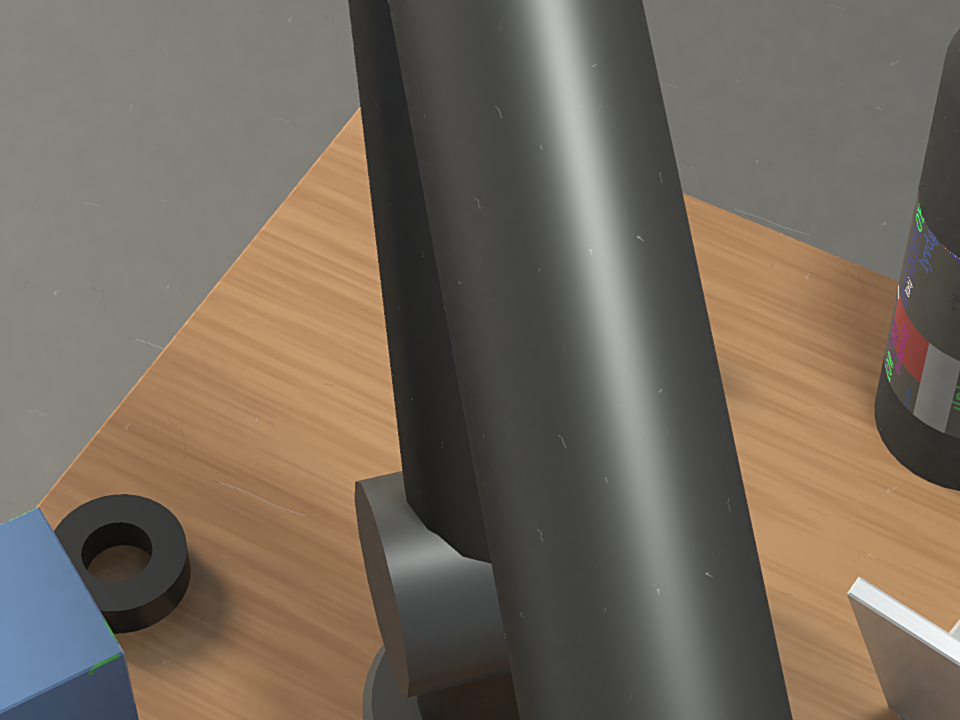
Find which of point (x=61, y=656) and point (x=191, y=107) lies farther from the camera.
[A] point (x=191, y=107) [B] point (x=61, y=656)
A

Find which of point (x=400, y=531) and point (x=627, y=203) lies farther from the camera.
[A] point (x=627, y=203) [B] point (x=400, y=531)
B

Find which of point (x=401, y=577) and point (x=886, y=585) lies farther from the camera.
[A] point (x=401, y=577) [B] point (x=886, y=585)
B

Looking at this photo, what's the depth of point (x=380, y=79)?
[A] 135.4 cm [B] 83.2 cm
B

